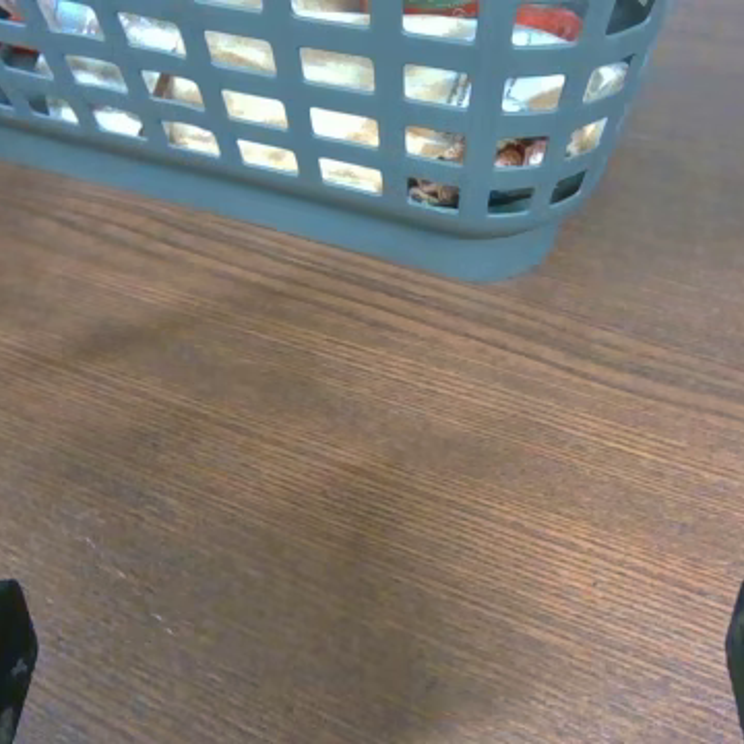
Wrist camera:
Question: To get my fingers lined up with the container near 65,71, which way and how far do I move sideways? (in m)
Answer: left: 0.135 metres

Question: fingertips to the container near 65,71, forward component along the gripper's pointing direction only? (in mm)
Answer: roughly 229 millimetres

